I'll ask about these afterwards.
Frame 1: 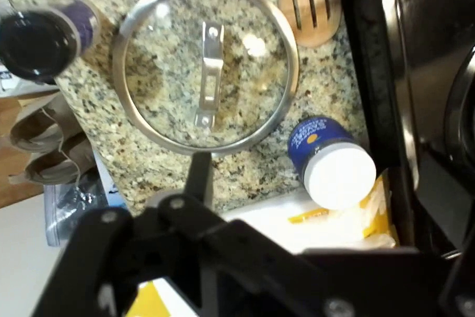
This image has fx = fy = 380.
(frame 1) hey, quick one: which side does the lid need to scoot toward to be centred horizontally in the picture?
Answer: left
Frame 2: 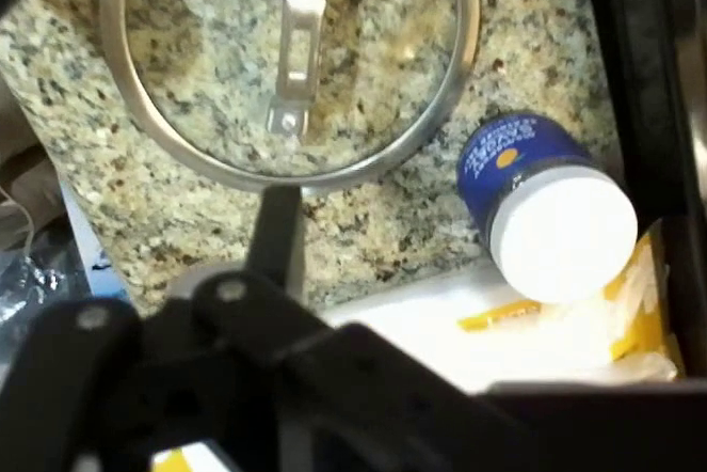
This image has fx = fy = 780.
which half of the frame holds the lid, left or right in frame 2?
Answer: right
